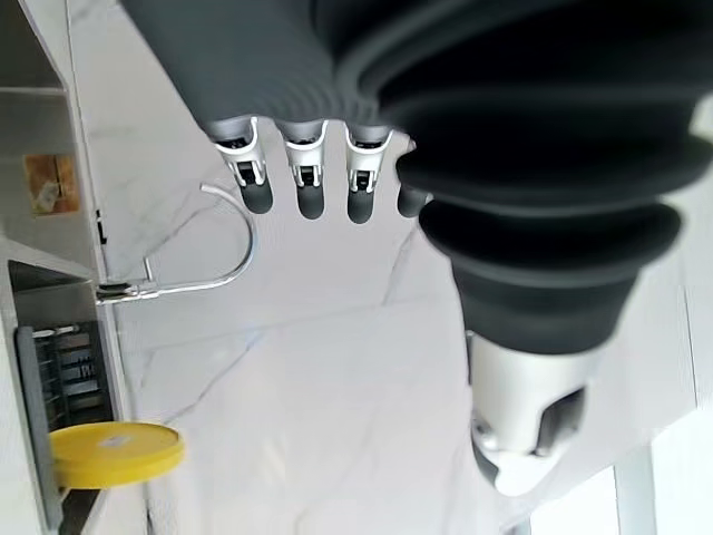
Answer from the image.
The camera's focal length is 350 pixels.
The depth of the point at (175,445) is 50.7 cm.
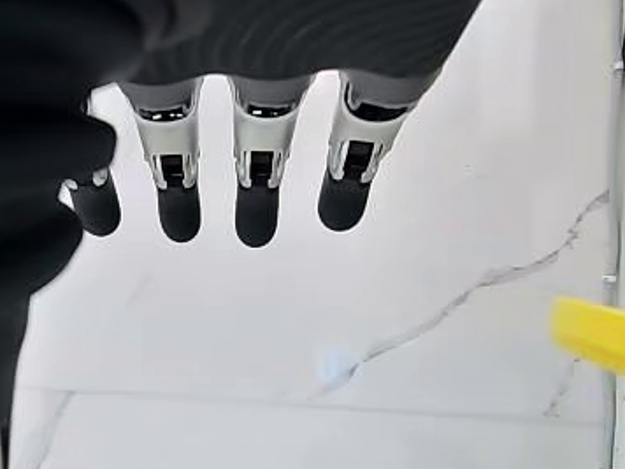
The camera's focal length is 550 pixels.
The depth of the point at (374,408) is 65.8 cm.
